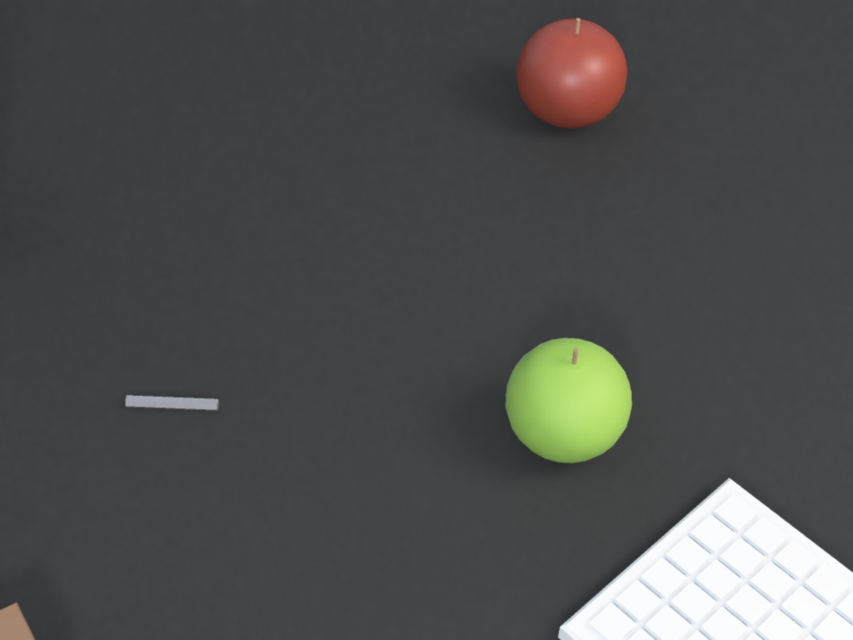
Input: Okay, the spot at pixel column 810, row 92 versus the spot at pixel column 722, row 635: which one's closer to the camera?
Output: the spot at pixel column 722, row 635
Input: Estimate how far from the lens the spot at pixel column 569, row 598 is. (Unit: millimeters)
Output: 717 mm
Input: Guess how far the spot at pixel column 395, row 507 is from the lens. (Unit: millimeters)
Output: 751 mm
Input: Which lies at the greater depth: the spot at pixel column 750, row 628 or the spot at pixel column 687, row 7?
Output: the spot at pixel column 687, row 7
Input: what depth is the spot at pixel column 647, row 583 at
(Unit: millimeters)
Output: 706 mm
